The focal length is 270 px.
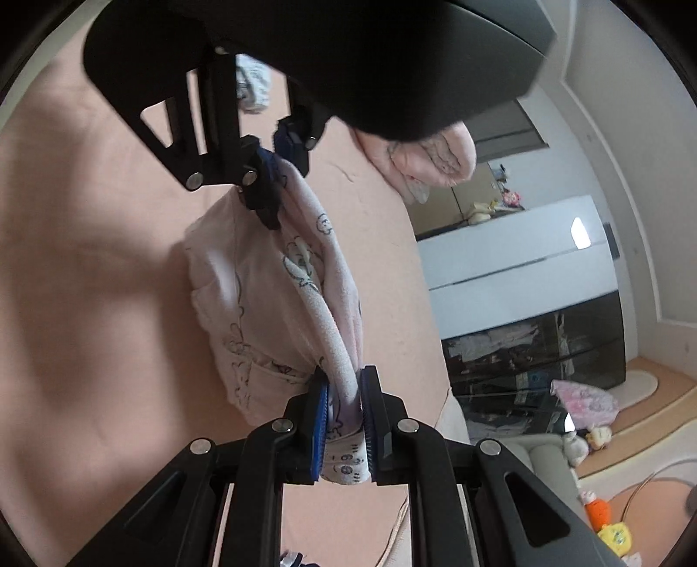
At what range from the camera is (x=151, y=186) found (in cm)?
16.8

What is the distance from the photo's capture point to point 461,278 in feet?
5.911

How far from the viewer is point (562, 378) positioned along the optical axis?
147.0 cm

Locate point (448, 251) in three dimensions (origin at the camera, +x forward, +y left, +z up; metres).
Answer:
(1.826, -0.740, 0.363)

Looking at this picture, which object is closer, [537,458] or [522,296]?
[537,458]

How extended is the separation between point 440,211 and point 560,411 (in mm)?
1831

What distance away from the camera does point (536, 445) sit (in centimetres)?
102.7

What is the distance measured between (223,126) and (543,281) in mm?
2065

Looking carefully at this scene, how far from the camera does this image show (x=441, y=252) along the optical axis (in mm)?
1847

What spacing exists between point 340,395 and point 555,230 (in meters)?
2.130

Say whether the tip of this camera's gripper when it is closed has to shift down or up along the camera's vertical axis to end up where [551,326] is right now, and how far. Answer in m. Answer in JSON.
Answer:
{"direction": "down", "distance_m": 0.150}

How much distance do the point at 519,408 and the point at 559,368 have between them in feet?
1.428

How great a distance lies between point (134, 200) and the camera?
15.4 centimetres

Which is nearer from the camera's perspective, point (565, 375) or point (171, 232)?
point (171, 232)

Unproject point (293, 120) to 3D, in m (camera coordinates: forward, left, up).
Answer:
(0.132, 0.032, 0.109)

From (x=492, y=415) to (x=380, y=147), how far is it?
1948 mm

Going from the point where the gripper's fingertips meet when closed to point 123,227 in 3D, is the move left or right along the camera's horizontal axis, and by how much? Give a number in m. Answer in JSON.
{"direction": "left", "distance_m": 0.171}

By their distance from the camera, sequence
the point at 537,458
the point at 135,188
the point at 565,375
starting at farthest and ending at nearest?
1. the point at 565,375
2. the point at 537,458
3. the point at 135,188

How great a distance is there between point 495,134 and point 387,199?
1.954 metres

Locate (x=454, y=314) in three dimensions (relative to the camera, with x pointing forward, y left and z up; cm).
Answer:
(184.3, -78.3, -9.4)

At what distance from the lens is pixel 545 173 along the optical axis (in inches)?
65.04

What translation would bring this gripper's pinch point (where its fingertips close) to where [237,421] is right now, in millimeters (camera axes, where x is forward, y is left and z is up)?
(75, 97, -68)

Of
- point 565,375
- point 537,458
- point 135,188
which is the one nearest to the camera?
point 135,188

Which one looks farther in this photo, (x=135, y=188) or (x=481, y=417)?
(x=481, y=417)

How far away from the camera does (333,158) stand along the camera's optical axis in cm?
57.9

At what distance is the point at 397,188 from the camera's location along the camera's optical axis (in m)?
1.129

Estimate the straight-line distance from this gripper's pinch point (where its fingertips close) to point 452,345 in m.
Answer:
1.945
